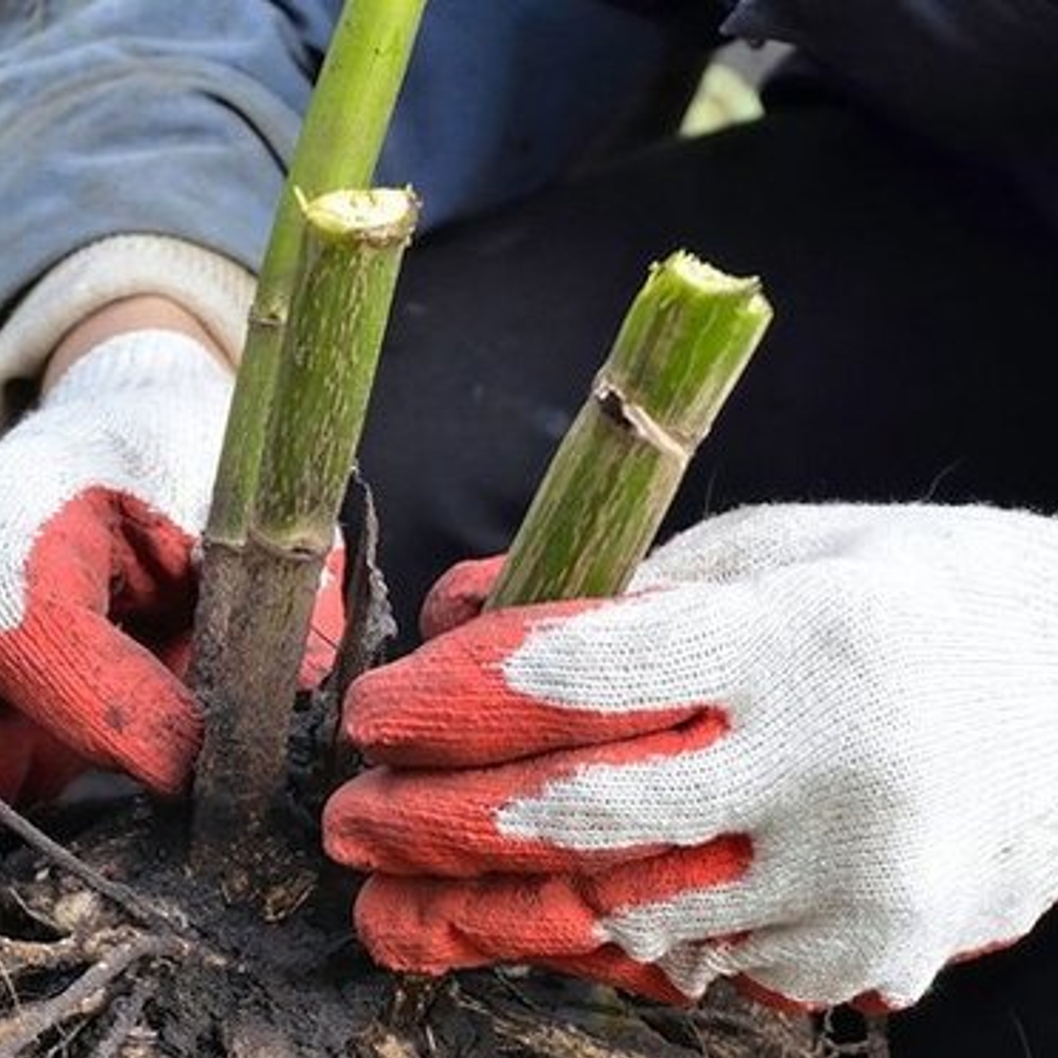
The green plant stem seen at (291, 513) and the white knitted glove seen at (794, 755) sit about 119 millimeters from each other.
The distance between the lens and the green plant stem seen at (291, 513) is 837 millimeters.
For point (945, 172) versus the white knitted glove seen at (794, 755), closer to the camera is the white knitted glove seen at (794, 755).
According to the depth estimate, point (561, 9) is 1083 millimeters from the camera.
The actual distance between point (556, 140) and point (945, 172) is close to 107 millimeters.
